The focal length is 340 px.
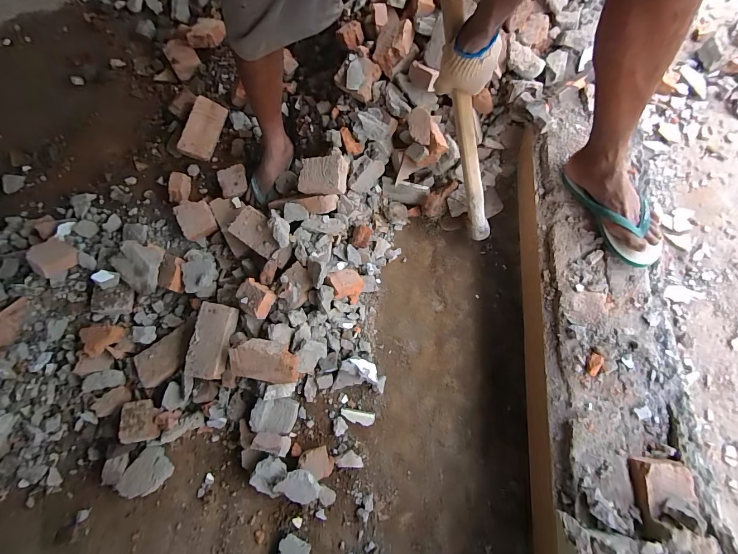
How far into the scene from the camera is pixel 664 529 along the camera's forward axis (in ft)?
1.73

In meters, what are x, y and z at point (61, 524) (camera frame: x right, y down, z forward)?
(-0.677, 0.543, 0.742)

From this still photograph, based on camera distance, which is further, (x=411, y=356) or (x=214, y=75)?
(x=214, y=75)

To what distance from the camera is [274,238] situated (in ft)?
2.82

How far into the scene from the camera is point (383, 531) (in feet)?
2.47

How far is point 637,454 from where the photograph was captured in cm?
59.3

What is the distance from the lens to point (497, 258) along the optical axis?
918 millimetres

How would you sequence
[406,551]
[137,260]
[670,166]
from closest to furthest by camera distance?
1. [406,551]
2. [137,260]
3. [670,166]

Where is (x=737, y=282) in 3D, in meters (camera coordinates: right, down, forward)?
(0.939, 0.015, 0.859)

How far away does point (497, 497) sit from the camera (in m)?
0.75

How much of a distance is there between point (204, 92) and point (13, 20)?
64.1 centimetres

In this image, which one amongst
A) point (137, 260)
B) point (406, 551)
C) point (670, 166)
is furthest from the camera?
point (670, 166)

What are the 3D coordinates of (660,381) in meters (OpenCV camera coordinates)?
(0.541, 0.193, 0.626)

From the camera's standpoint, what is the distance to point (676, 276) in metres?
0.87

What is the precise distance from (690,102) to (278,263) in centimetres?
129.2

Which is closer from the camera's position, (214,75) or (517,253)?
(517,253)

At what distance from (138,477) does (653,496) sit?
39.88 inches

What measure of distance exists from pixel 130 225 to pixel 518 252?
1065 millimetres

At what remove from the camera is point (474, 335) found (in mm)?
875

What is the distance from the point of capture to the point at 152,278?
0.85 metres

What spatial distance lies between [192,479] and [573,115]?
4.117ft

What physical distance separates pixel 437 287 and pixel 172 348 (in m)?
0.70

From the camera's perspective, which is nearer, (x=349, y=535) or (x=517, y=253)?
(x=349, y=535)
